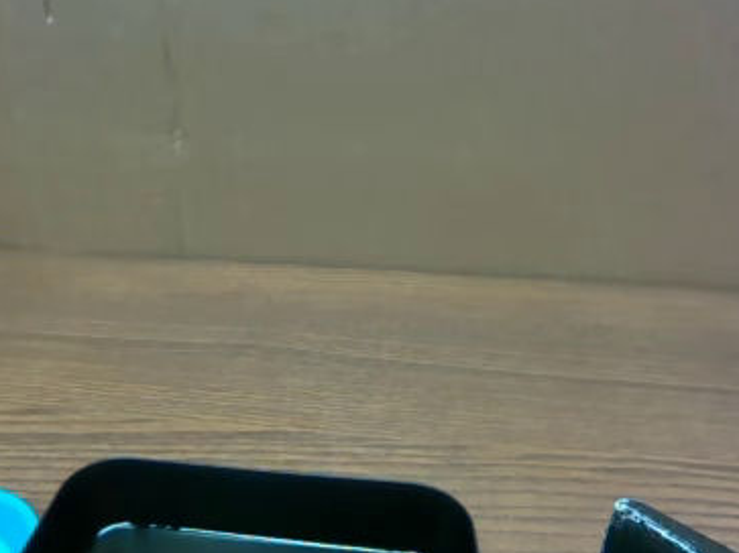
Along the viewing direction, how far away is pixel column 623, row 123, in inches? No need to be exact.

23 in

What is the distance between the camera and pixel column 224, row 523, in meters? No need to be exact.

0.31 m

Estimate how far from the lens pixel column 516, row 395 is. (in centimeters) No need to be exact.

46 cm

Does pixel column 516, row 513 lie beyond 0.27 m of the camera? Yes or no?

yes

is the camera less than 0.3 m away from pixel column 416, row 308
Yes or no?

no

